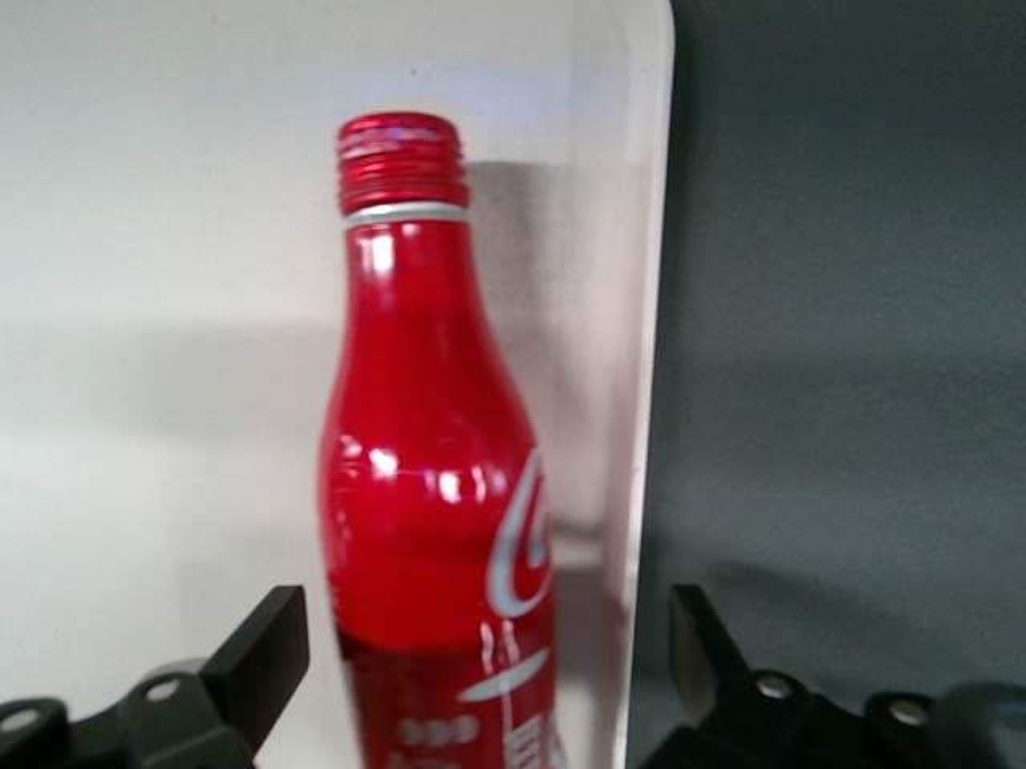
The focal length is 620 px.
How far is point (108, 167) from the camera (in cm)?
18.4
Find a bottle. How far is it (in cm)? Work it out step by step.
Location: (428, 476)
Edges: (322, 449), (534, 436)
Size in pixels = sqrt((534 - 322)**2 + (449 - 436)**2) = 212 px
True size ~ 4.6 cm
Depth = focal length * true size / size in pixels = 620 * 4.6 / 212 = 13.5 cm
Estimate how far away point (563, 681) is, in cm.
18.2
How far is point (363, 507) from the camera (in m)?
0.125
